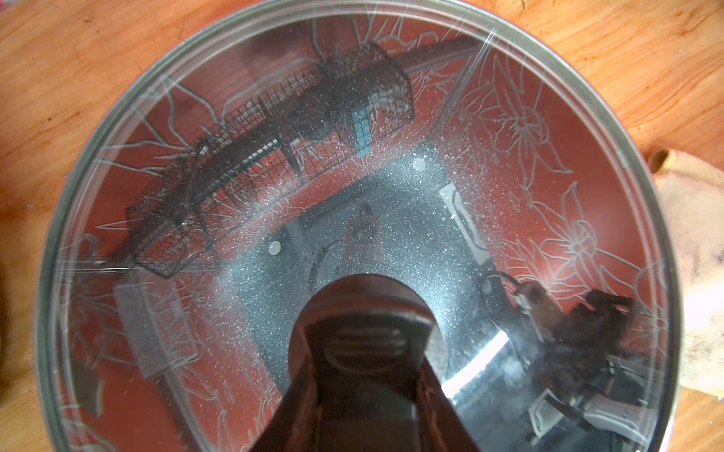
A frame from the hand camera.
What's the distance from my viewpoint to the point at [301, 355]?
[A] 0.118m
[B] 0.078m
B
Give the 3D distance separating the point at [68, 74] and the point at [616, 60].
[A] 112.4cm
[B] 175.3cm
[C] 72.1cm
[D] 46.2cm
D
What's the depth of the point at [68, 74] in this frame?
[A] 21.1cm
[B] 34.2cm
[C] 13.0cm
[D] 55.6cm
A
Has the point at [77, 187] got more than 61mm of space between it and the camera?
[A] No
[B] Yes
B
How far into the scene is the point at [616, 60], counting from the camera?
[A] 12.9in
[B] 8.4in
B
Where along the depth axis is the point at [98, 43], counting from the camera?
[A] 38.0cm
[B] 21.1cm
B
